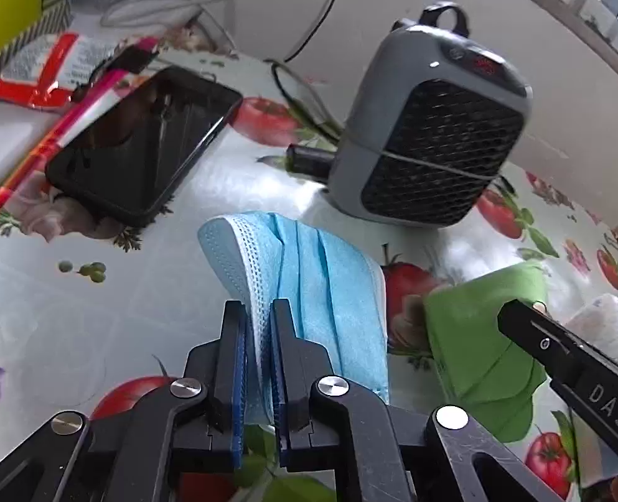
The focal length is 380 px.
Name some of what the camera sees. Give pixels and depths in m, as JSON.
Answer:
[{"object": "green cloth", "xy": [484, 338], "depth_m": 0.171}, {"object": "black phone", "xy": [142, 145], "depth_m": 0.216}, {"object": "light blue face mask", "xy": [316, 288], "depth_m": 0.123}]

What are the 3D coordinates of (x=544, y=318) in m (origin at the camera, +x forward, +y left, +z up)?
(0.155, -0.112, -0.034)

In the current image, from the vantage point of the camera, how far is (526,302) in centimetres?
17.0

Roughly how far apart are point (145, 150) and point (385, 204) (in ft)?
0.506

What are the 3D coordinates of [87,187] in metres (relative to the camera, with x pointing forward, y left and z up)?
(0.184, 0.121, 0.033)

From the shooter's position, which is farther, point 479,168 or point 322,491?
point 479,168

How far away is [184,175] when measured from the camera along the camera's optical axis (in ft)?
0.738

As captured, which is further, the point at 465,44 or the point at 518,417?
the point at 465,44

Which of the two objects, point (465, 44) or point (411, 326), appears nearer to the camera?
point (465, 44)

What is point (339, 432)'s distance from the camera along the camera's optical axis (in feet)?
0.234

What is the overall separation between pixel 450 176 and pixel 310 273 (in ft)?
0.478

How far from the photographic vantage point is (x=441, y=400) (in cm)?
19.9

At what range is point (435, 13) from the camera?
0.669 ft

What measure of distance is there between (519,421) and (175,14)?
1.612ft

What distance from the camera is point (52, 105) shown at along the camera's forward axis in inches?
8.32

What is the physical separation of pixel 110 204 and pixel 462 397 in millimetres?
208

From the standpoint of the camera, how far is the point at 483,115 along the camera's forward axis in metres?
0.196

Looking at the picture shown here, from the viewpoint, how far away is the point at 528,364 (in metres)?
0.156
